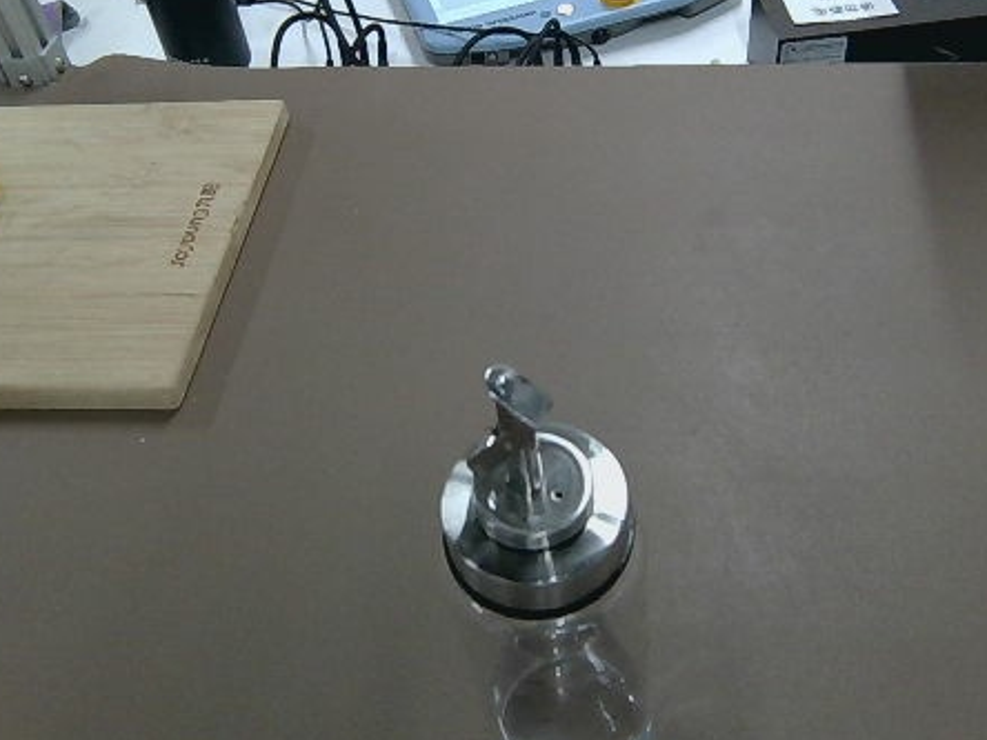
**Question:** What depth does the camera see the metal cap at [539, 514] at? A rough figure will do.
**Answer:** About 0.27 metres from the camera.

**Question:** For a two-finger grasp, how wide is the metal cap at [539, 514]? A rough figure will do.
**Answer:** 0.05 metres wide.

